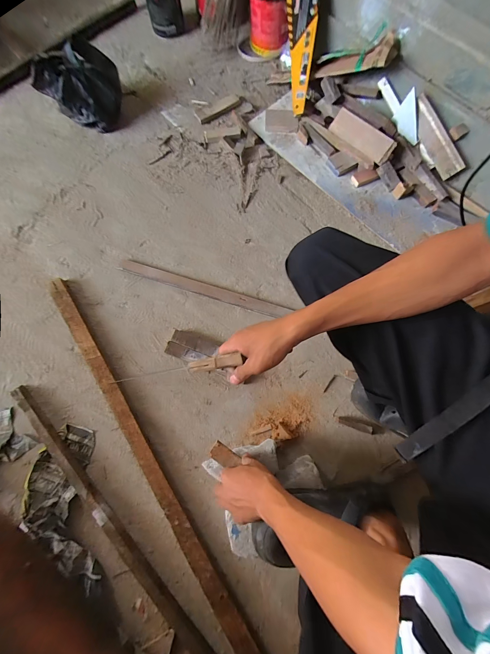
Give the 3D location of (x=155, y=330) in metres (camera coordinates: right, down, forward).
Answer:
(-0.224, 0.010, 0.676)

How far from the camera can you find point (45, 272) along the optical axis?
2.304 feet

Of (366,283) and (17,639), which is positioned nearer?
(366,283)

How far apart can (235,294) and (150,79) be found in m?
0.740

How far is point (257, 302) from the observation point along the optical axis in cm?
67.7

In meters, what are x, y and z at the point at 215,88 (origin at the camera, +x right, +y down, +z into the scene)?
(-0.090, -0.739, 0.831)

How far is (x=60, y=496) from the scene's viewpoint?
0.588 m

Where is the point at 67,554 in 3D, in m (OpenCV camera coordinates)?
(-0.367, 0.469, 0.553)

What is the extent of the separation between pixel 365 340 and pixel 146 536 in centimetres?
60.8

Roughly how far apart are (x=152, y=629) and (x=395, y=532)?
0.525m

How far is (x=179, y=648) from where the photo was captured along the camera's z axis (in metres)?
0.532

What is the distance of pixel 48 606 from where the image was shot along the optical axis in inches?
19.57

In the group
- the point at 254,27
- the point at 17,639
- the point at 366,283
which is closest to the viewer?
the point at 366,283

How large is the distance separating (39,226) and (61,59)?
413 millimetres

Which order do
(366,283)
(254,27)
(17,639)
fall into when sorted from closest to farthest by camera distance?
(366,283), (17,639), (254,27)

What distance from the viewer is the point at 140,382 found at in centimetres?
64.0

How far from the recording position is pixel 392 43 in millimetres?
679

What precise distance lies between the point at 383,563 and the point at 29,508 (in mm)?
689

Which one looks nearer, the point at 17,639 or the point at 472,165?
the point at 17,639

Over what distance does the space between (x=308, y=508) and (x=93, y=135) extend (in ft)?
3.442

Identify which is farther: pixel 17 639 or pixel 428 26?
pixel 428 26

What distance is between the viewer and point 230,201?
74.7cm

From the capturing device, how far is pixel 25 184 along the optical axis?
29.72 inches
